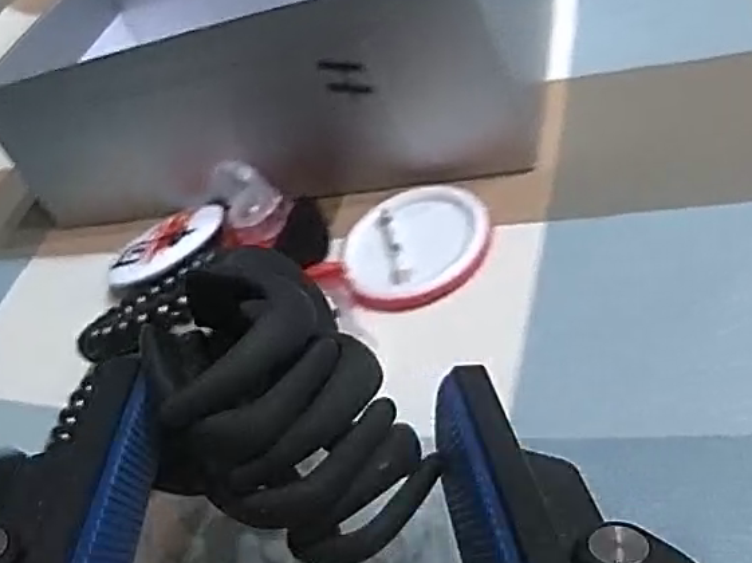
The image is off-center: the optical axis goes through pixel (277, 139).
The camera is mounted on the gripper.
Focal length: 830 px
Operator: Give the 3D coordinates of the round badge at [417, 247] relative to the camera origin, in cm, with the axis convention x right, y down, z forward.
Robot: (2.9, 1.9, 21.0)
